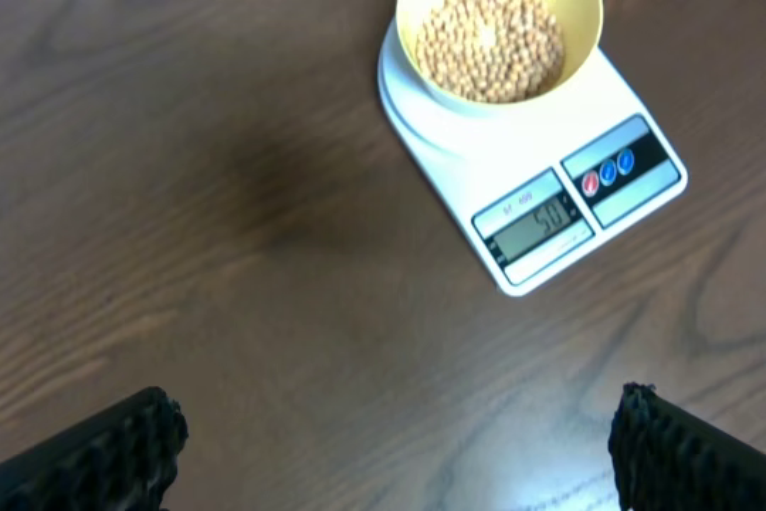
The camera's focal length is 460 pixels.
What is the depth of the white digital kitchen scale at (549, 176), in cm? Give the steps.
Physical span ≈ 15.2 cm
Edges: (429, 179), (608, 61)
Apparent span = √((608 - 429)² + (179 - 61)²) = 214 px
Depth = focal length × physical span / apparent span = 460 × 15.2 / 214 = 32.7 cm
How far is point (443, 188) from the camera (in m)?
0.313
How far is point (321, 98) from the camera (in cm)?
35.3
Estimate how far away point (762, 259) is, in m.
0.317
